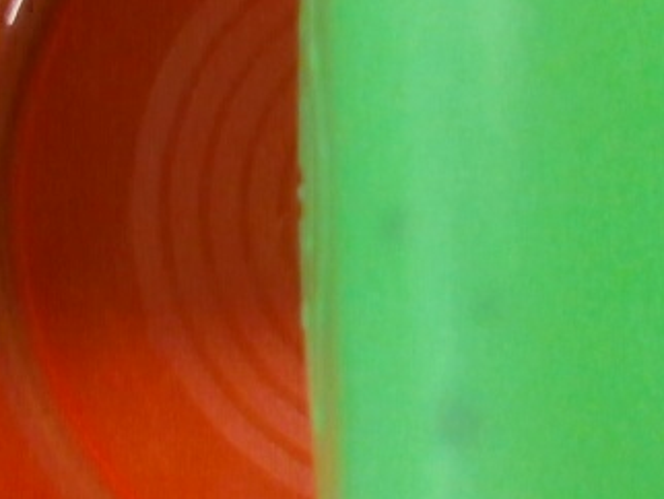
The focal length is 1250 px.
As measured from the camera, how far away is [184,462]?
0.704 feet

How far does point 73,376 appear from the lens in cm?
21.3

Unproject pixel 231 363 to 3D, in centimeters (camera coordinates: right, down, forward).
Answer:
(-1.7, 2.0, 21.5)

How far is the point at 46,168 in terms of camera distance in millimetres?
212

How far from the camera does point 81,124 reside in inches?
8.37

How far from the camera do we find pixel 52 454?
0.208m

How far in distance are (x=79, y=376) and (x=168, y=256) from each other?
2.5cm

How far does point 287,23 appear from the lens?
21.4 cm

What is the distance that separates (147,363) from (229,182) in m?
0.034

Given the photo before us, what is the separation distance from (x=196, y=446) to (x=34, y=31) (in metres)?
0.075

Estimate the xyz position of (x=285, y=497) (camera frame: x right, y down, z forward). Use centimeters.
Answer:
(-0.8, 4.3, 21.6)

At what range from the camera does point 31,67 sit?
8.24 inches

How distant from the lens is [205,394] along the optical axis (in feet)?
0.706

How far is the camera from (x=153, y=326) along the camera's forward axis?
0.215 metres

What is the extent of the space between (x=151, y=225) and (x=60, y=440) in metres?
0.039

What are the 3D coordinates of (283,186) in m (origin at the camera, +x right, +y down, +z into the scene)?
(-0.008, -0.011, 0.215)
